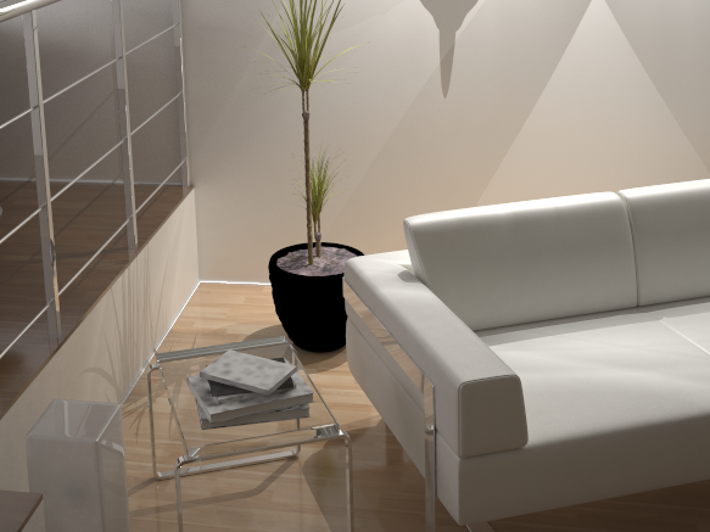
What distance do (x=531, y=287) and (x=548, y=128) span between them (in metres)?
1.16

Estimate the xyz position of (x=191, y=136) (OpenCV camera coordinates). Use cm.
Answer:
(-70, -55, 457)

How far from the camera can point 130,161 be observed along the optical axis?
381 cm

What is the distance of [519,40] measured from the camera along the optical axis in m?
4.26

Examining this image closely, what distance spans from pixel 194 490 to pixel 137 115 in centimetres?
184

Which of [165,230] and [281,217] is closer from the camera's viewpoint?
[165,230]

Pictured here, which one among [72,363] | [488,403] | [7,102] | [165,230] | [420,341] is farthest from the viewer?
[7,102]

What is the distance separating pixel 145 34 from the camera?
174 inches

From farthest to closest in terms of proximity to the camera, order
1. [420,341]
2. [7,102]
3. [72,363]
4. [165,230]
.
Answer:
[7,102], [165,230], [72,363], [420,341]

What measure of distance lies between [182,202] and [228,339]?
2.02 feet

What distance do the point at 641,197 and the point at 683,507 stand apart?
917 millimetres

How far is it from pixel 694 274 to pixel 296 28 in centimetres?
155

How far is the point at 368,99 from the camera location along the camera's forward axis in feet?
14.5

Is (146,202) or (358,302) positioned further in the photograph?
(146,202)

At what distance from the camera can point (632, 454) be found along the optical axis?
2951 mm

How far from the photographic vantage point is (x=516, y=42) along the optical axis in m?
4.26

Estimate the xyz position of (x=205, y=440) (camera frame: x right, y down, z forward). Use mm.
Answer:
(-384, 435, 2818)

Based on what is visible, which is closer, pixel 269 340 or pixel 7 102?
pixel 269 340

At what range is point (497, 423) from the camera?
2786 mm

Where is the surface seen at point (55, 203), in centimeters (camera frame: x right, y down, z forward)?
(-125, -25, 442)

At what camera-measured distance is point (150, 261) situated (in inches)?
160

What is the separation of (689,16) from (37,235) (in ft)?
8.72

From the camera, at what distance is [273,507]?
327 centimetres
